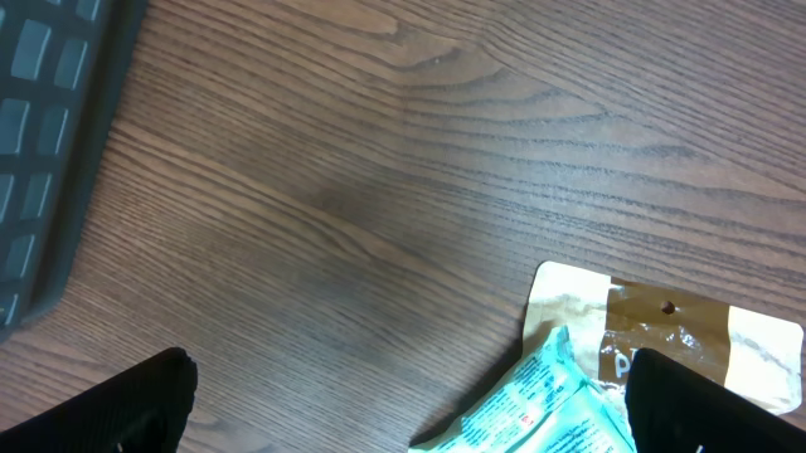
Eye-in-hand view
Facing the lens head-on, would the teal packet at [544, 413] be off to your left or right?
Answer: left
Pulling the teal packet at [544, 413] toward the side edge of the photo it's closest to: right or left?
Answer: right
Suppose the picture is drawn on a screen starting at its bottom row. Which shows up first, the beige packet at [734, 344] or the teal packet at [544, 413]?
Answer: the teal packet
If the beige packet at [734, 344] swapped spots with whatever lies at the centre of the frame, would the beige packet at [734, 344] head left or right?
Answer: left
